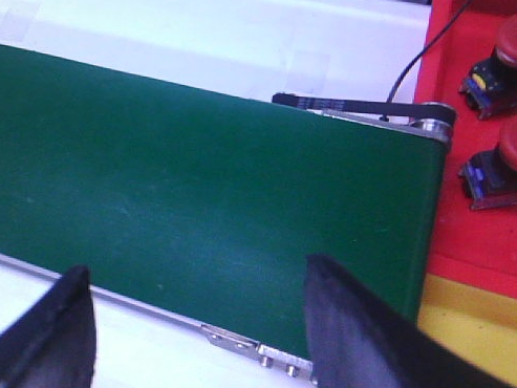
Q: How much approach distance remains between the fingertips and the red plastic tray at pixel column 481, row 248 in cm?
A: 21.5 cm more.
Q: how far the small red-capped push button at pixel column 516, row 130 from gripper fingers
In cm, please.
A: roughly 27.5 cm
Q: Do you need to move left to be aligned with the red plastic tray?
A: no
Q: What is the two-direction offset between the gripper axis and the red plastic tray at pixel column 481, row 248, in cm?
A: To center the red plastic tray at pixel column 481, row 248 on the tool axis, the gripper moves 19.3 cm right and 11.0 cm down.
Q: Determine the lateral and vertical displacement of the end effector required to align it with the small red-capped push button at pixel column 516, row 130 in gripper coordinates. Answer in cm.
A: It's 18.8 cm right and 2.1 cm down in the gripper's frame.
